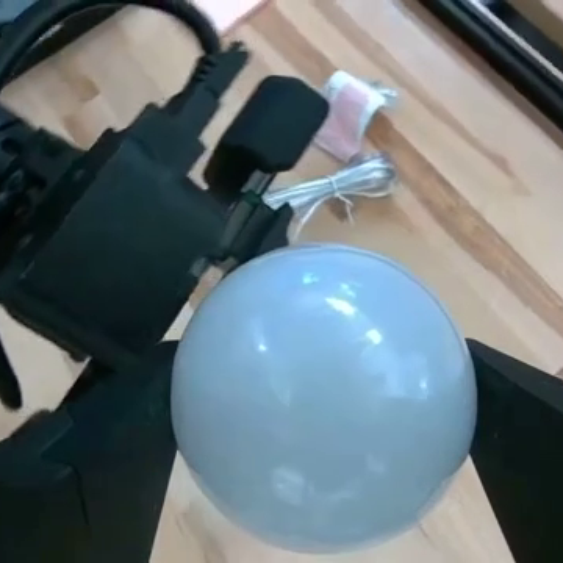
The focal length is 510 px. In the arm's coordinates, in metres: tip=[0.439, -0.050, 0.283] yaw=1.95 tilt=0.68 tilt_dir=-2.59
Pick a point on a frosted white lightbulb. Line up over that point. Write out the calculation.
Frosted white lightbulb: pixel (321, 393)
Going straight down, the gripper lands at: (335, 367)
Gap right in the picture: about -0.001 m
Gap up in the picture: about -0.008 m
Picture right, in the arm's axes = (cos(yaw), sin(yaw)) = (cos(1.95), sin(1.95)) = (-0.370, 0.929)
Picture up, in the arm's axes = (-sin(yaw), cos(yaw)) = (-0.929, -0.370)
Move = gap right * picture right + gap up * picture up = -0.001 * (-0.370, 0.929) + (-0.008) * (-0.929, -0.370) = (0.008, 0.002) m
Goal = tip + move = (0.439, -0.050) + (0.008, 0.002) = (0.447, -0.048) m
Distance to move = sqrt(0.008^2 + 0.002^2) = 0.008 m
Already lined up (within 0.02 m)? 0.008 < 0.02, so yes
